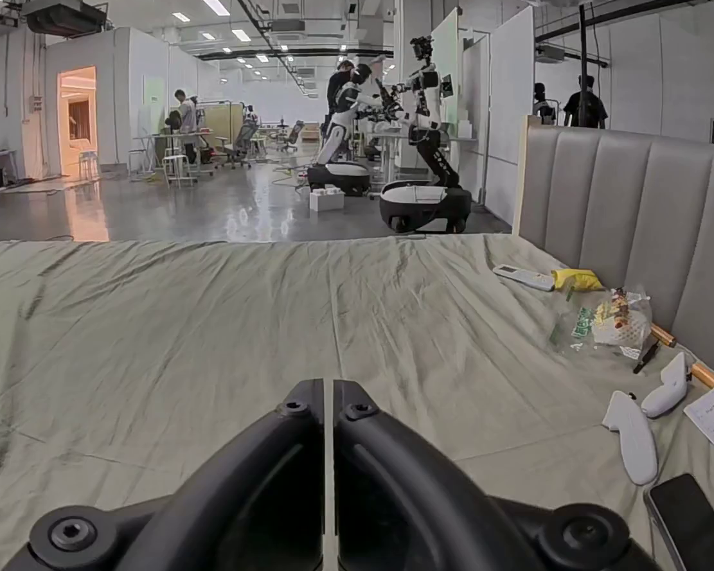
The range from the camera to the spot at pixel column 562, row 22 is six hundred thirty-three centimetres.
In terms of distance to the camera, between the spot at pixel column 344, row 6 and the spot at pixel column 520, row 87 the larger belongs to the spot at pixel column 344, row 6.
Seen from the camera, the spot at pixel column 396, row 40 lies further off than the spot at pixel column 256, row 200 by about one hundred five centimetres.
